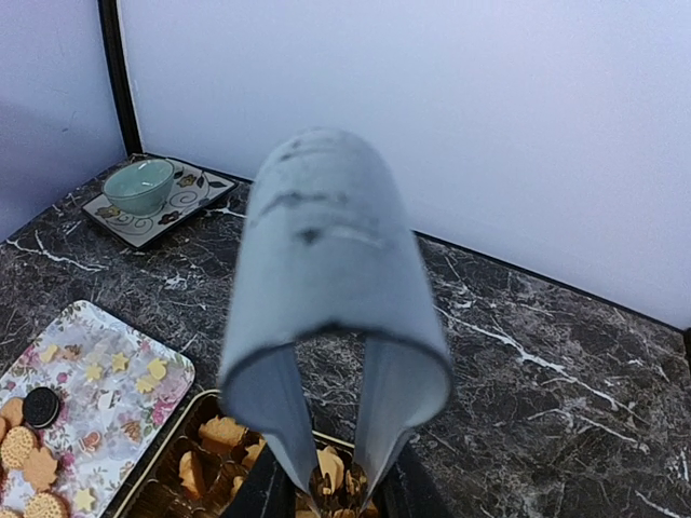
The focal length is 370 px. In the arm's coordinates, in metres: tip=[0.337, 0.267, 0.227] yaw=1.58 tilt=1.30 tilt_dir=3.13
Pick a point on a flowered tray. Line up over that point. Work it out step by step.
Flowered tray: pixel (106, 425)
Going straight down, the gripper lands at: (336, 447)
Gap right in the image ~ -0.211 m
Gap up in the image ~ 0.074 m
Image right, in the arm's axes = (cos(yaw), sin(yaw)) = (cos(1.58), sin(1.58)) = (-0.009, 1.000)
Image up, in the arm's axes = (-sin(yaw), cos(yaw)) = (-1.000, -0.009)
Move = gap right * image right + gap up * image up = -0.211 * (-0.009, 1.000) + 0.074 * (-1.000, -0.009) = (-0.072, -0.212) m
Target = tip + move = (0.337, 0.267) + (-0.072, -0.212) = (0.265, 0.055) m
Distance to move = sqrt((-0.072)**2 + (-0.212)**2) = 0.224 m
Lined up before moving (within 0.02 m)? 0.224 >= 0.02, so no
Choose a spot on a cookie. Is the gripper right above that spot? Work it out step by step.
Cookie: pixel (46, 475)
Going straight down, the gripper lands at: (336, 447)
Gap right in the image ~ -0.252 m
Gap up in the image ~ 0.004 m
Image right, in the arm's axes = (cos(yaw), sin(yaw)) = (cos(1.58), sin(1.58)) = (-0.009, 1.000)
Image up, in the arm's axes = (-sin(yaw), cos(yaw)) = (-1.000, -0.009)
Move = gap right * image right + gap up * image up = -0.252 * (-0.009, 1.000) + 0.004 * (-1.000, -0.009) = (-0.002, -0.252) m
Target = tip + move = (0.337, 0.267) + (-0.002, -0.252) = (0.335, 0.015) m
Distance to move = sqrt((-0.002)**2 + (-0.252)**2) = 0.252 m
Lined up (within 0.02 m)? 0.252 >= 0.02, so no
